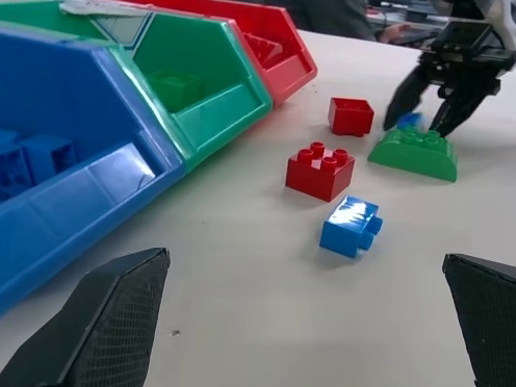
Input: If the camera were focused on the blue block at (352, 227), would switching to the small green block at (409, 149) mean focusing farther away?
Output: yes
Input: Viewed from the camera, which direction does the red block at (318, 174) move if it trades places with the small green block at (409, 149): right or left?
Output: right
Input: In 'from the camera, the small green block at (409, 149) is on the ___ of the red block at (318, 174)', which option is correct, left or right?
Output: right
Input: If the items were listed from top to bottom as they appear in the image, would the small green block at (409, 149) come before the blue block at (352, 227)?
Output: yes
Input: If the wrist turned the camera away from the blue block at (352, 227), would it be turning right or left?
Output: left
